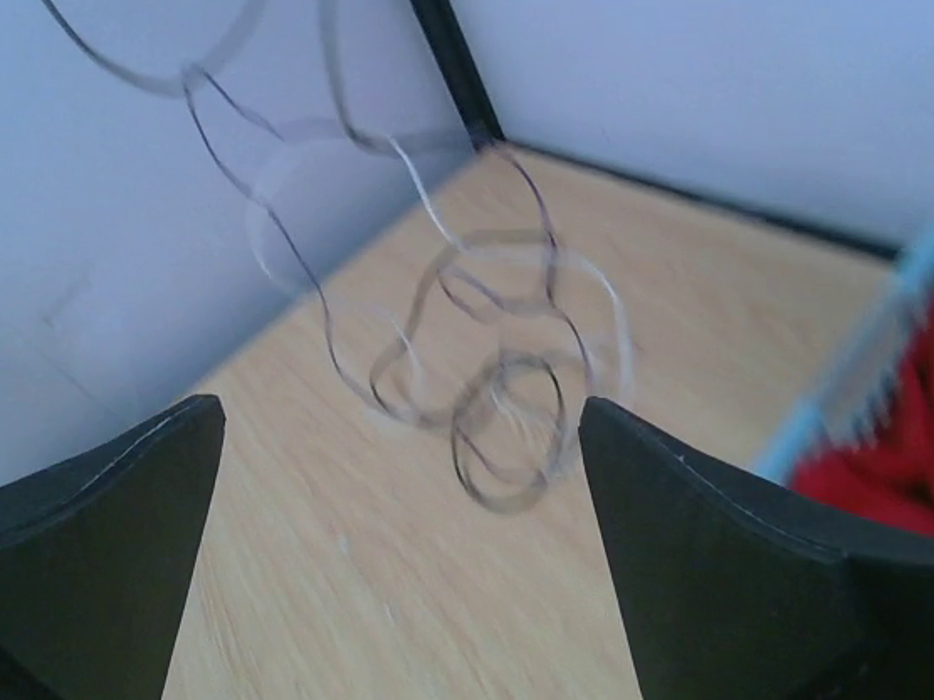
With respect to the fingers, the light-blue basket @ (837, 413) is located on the right.
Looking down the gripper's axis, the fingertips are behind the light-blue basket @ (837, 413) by 9.2 cm.
